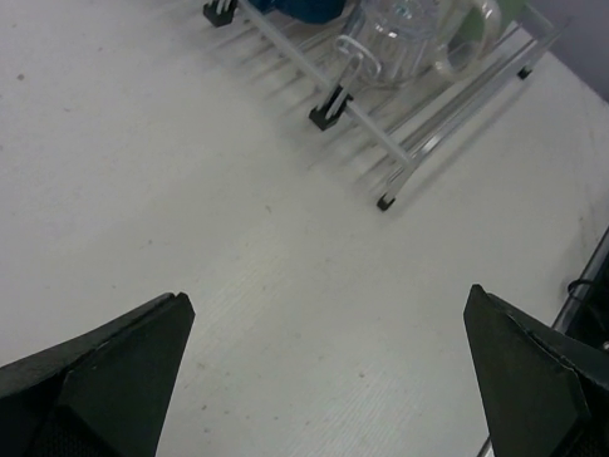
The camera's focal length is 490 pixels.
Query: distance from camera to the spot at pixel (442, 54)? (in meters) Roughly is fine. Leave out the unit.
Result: 0.45
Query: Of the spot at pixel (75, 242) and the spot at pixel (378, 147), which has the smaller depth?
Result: spot at pixel (75, 242)
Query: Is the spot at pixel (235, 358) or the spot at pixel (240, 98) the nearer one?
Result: spot at pixel (235, 358)
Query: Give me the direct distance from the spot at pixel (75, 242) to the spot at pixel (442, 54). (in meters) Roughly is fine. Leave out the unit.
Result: 0.35
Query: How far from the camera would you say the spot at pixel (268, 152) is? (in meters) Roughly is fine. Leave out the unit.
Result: 0.46
